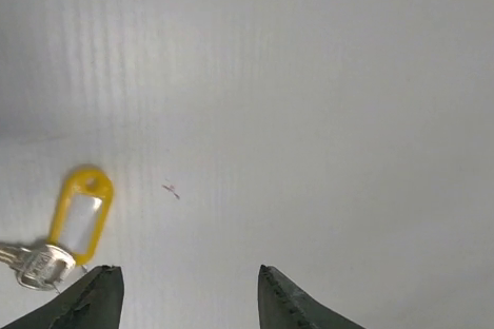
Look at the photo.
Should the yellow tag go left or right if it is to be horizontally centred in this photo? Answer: Right
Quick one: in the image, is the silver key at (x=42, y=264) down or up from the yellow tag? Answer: Down
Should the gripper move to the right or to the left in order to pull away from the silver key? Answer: Right
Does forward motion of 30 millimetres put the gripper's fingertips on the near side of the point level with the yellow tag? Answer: Yes
